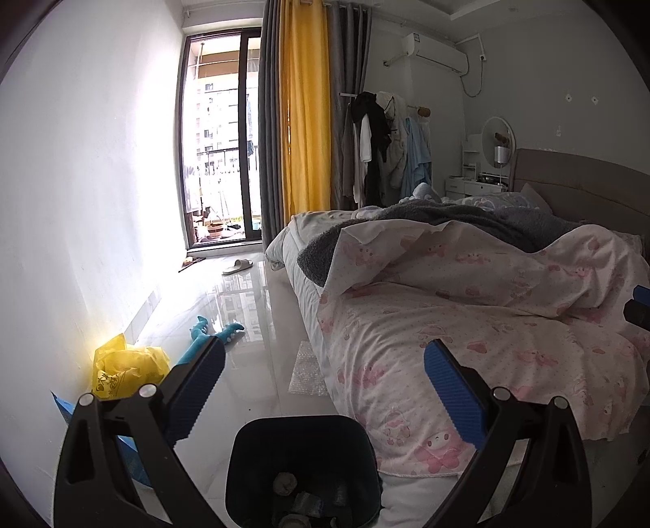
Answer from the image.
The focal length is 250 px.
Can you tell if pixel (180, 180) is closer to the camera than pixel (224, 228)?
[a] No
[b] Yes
b
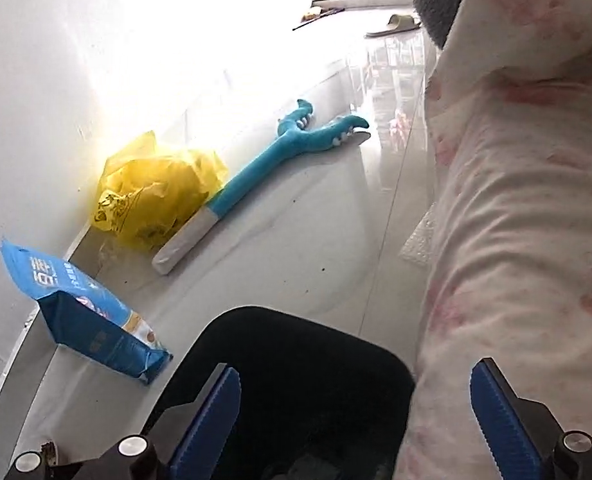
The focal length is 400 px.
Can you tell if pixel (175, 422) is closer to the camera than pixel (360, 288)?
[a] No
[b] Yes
b
